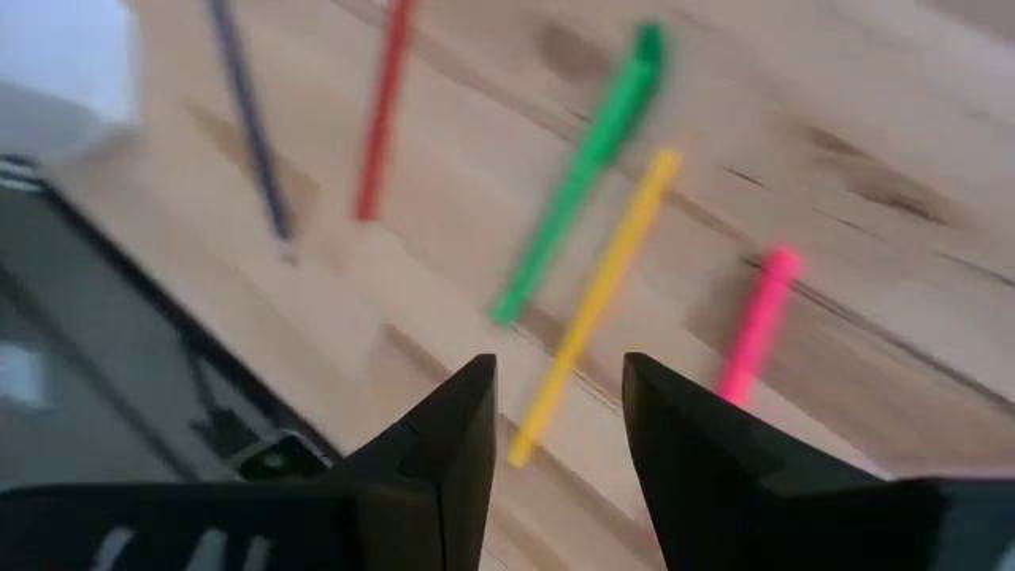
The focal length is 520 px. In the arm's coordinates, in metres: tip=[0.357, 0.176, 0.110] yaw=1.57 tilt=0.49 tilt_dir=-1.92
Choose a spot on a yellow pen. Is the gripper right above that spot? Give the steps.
Yellow pen: at (595, 302)
Spot straight below the gripper: (670, 284)
Error right in the image ≈ -0.030 m
Error up in the image ≈ -0.010 m
Image right, in the arm's axes = (cos(yaw), sin(yaw)) = (cos(1.57), sin(1.57)) = (0.001, 1.000)
Image up, in the arm's axes = (-sin(yaw), cos(yaw)) = (-1.000, 0.001)
Move = error right × image right + error up × image up = -0.030 × (0.001, 1.000) + (-0.010) × (-1.000, 0.001) = (0.010, -0.030) m
New position = tip + move = (0.357, 0.176) + (0.010, -0.030) = (0.367, 0.146) m
Distance to move = √(0.010² + (-0.030)²) = 0.032 m
Lined up (within 0.02 m)? 0.032 ≥ 0.02, so no
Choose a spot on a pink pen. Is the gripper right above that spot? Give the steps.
Pink pen: at (758, 327)
Spot straight below the gripper: (670, 284)
Error right in the image ≈ 0.034 m
Error up in the image ≈ -0.014 m
Image right, in the arm's axes = (cos(yaw), sin(yaw)) = (cos(1.57), sin(1.57)) = (0.001, 1.000)
Image up, in the arm's axes = (-sin(yaw), cos(yaw)) = (-1.000, 0.001)
Move = error right × image right + error up × image up = 0.034 × (0.001, 1.000) + (-0.014) × (-1.000, 0.001) = (0.014, 0.034) m
New position = tip + move = (0.357, 0.176) + (0.014, 0.034) = (0.371, 0.210) m
Distance to move = √(0.014² + 0.034²) = 0.037 m
Lined up (within 0.02 m)? 0.037 ≥ 0.02, so no
